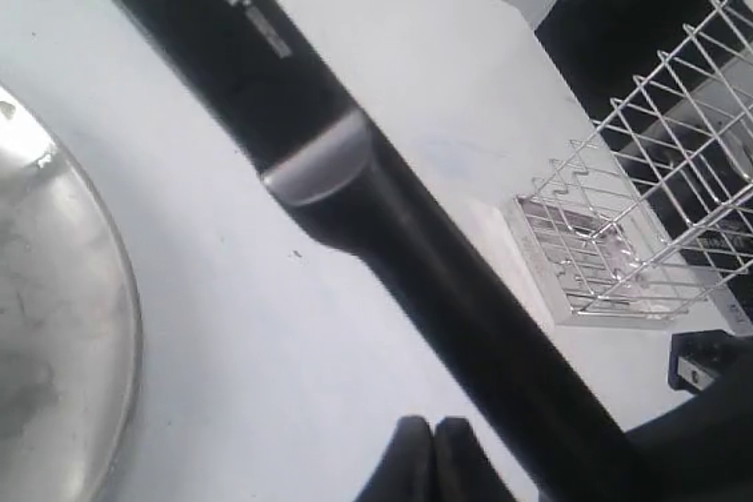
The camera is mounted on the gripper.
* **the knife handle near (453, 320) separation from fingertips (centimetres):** 3
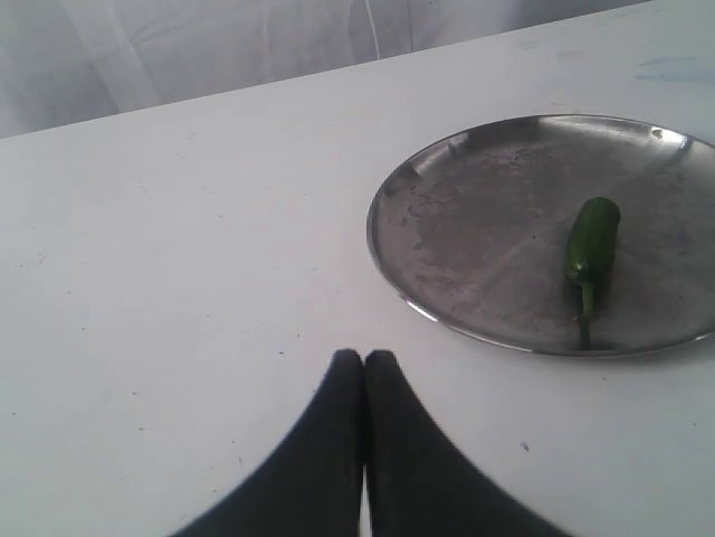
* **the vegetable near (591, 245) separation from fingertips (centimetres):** 24
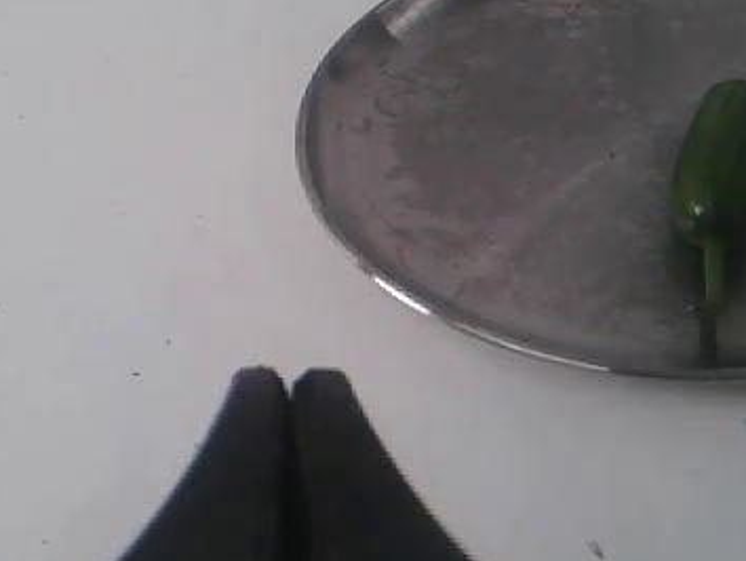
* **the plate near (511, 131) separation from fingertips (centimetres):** 29
